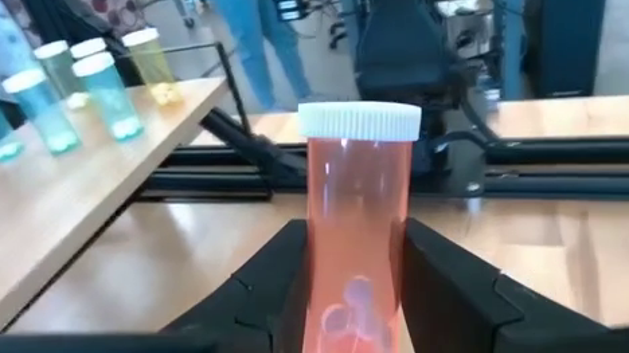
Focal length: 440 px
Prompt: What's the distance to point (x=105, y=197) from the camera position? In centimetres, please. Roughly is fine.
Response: Approx. 27 cm.

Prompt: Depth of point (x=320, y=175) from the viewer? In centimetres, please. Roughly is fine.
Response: Approx. 9 cm.

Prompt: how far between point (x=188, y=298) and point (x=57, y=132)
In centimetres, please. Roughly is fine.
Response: Approx. 17 cm.

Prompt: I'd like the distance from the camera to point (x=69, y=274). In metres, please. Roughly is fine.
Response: Approx. 0.45 m.

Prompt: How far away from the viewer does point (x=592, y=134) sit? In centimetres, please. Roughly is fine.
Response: Approx. 44 cm.

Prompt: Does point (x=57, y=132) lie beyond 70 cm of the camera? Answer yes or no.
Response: No.

